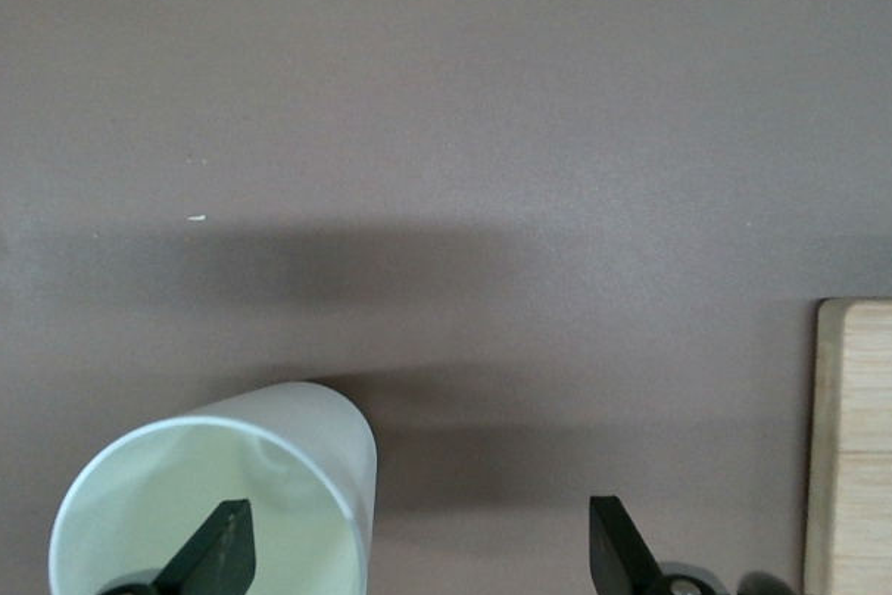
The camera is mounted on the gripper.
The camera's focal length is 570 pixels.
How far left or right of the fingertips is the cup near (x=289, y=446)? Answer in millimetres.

29 to the left

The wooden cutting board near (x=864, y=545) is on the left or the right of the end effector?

right

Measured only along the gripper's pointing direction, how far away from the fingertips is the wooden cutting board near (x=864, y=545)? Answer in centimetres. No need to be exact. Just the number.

3

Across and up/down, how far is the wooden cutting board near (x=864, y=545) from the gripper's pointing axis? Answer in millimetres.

154 to the right; 31 down

